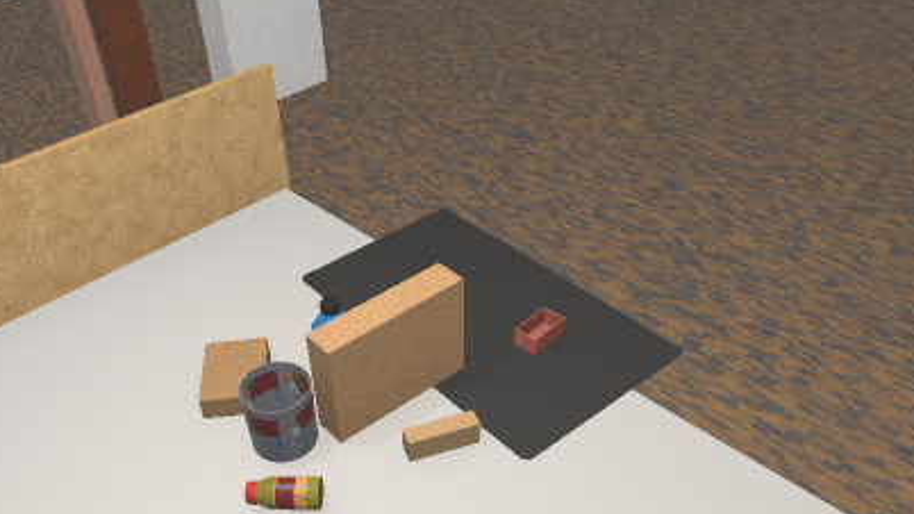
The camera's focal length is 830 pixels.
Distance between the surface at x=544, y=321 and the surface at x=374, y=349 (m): 0.353 m
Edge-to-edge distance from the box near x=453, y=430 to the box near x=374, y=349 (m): 0.063 m
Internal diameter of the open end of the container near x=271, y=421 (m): 0.095 m
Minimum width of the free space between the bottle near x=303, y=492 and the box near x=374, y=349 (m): 0.083 m
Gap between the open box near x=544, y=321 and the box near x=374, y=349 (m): 0.097 m
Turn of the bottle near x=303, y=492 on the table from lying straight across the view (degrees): 0°
